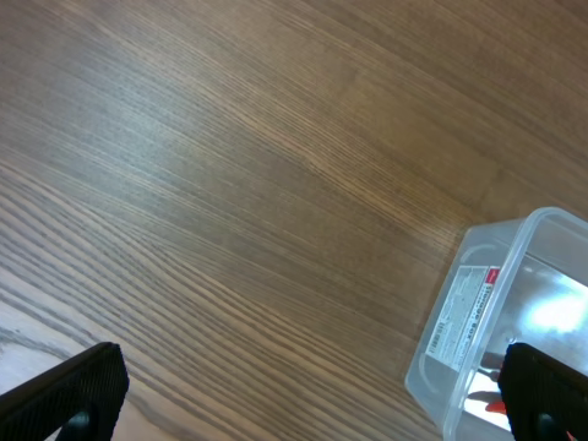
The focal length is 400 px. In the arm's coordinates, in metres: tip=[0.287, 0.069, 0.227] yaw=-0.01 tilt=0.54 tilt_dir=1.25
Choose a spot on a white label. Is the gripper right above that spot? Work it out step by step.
White label: at (472, 283)
Going straight down, the gripper lands at: (263, 278)
Gap right in the picture ≈ 0.157 m
Gap up in the picture ≈ -0.001 m
Picture right, in the arm's axes = (cos(yaw), sin(yaw)) = (cos(-0.01), sin(-0.01)) = (1.000, -0.010)
Picture up, in the arm's axes = (-sin(yaw), cos(yaw)) = (0.010, 1.000)
Move = gap right × picture right + gap up × picture up = 0.157 × (1.000, -0.010) + (-0.001) × (0.010, 1.000) = (0.157, -0.003) m
New position = tip + move = (0.287, 0.069) + (0.157, -0.003) = (0.444, 0.066) m
Distance to move = √(0.157² + (-0.003)²) = 0.157 m
Lined up (within 0.02 m)? 0.157 ≥ 0.02, so no
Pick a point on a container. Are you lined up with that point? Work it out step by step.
Container: at (551, 287)
Going straight down, the gripper lands at: (263, 278)
Gap right in the picture ≈ 0.277 m
Gap up in the picture ≈ -0.011 m
Picture right, in the arm's axes = (cos(yaw), sin(yaw)) = (cos(-0.01), sin(-0.01)) = (1.000, -0.010)
Picture up, in the arm's axes = (-sin(yaw), cos(yaw)) = (0.010, 1.000)
Move = gap right × picture right + gap up × picture up = 0.277 × (1.000, -0.010) + (-0.011) × (0.010, 1.000) = (0.277, -0.014) m
New position = tip + move = (0.287, 0.069) + (0.277, -0.014) = (0.564, 0.055) m
Distance to move = √(0.277² + (-0.014)²) = 0.277 m
Lined up (within 0.02 m)? 0.277 ≥ 0.02, so no
